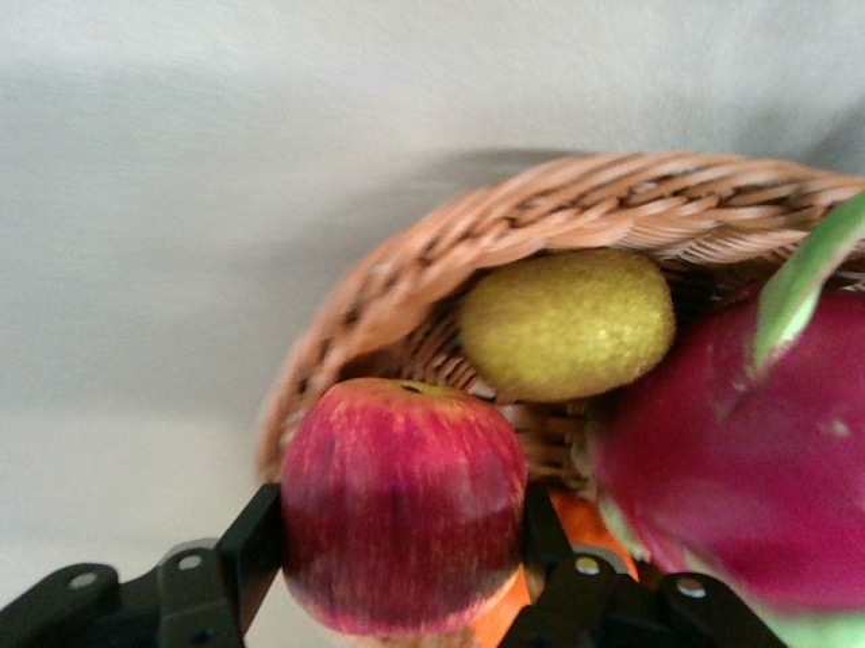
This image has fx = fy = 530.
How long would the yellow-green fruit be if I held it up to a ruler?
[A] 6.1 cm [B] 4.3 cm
A

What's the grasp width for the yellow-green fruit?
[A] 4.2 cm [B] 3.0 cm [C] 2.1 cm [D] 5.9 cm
A

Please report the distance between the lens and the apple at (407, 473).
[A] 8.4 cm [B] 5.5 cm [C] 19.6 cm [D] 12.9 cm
D

